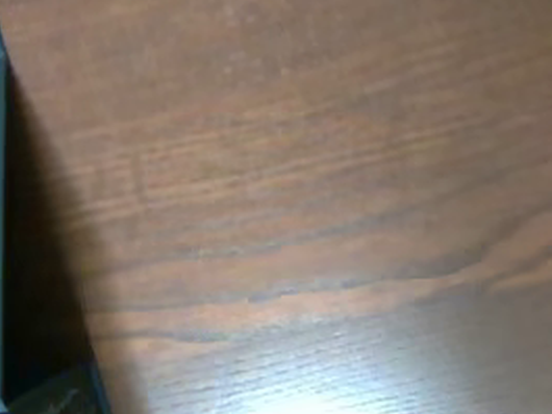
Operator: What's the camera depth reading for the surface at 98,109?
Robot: 0.377 m.
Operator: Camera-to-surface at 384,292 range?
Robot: 0.351 m.
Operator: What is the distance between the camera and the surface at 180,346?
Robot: 0.376 m.
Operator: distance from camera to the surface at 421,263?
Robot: 0.346 m.
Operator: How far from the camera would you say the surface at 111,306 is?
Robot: 0.382 m.
